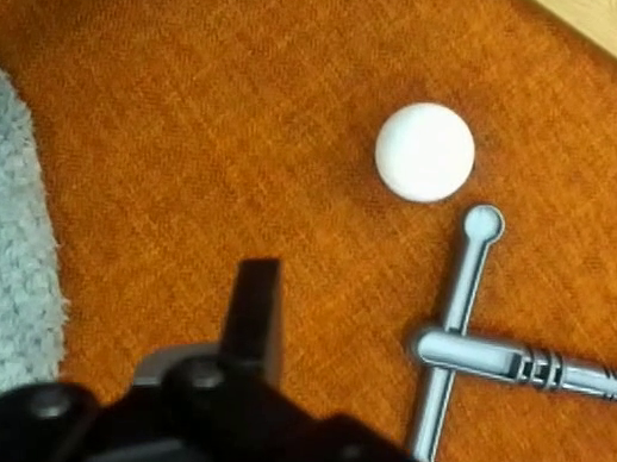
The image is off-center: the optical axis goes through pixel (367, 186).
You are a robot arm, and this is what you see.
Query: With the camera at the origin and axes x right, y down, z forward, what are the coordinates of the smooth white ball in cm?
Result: (2.2, -1.2, 32.8)
